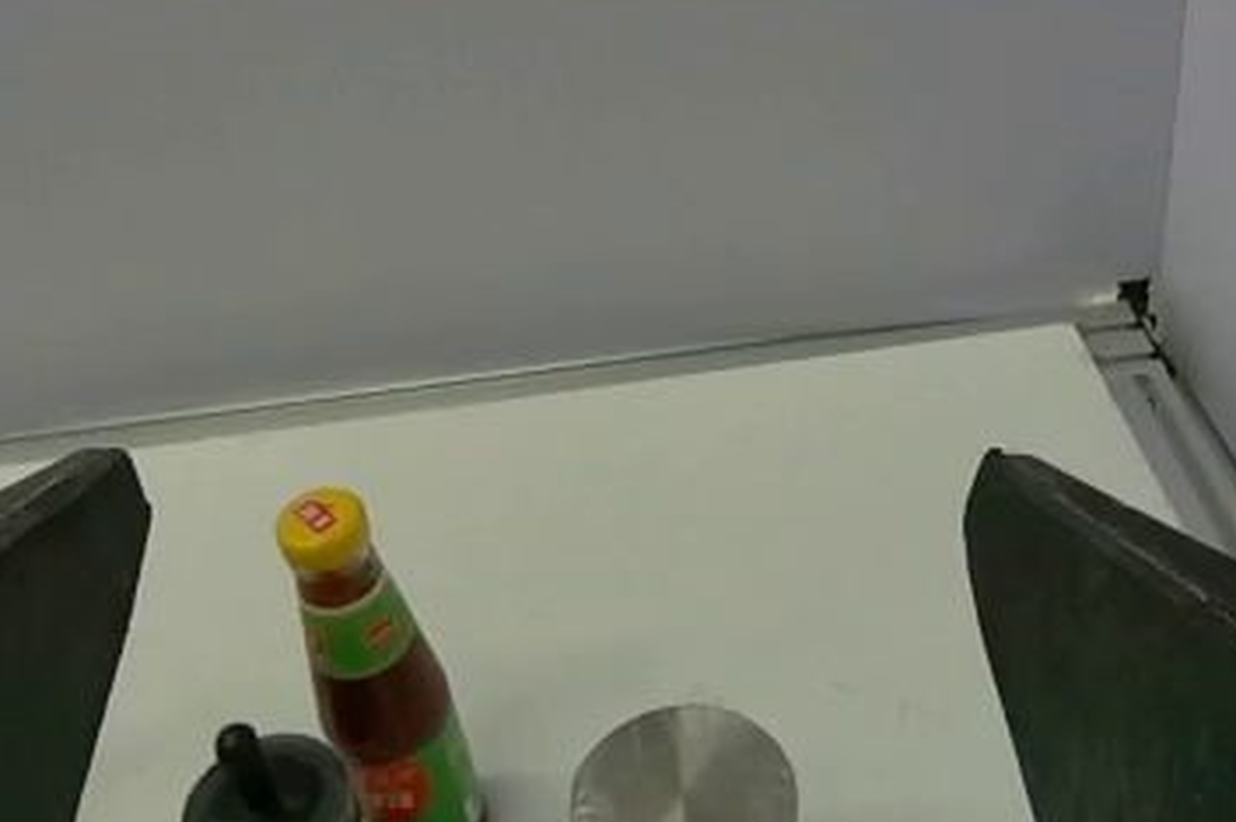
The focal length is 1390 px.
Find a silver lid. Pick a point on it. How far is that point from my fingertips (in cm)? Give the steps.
Where the fingertips would meet: at (544, 478), depth ≈ 14.9 cm
Silver lid: at (684, 799), depth ≈ 40.8 cm
Ahead = object depth − fingertip depth = 40.8 − 14.9 = 25.9 cm
Right of the fingertips ≈ 4.2 cm
Down from the fingertips ≈ 13.2 cm
Total distance = √(ahead² + right² + down²) = √(25.9² + 4.2² + 13.2²) = 29.4 cm
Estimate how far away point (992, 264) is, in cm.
82.5
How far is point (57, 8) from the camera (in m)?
0.733
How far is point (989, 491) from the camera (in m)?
0.142
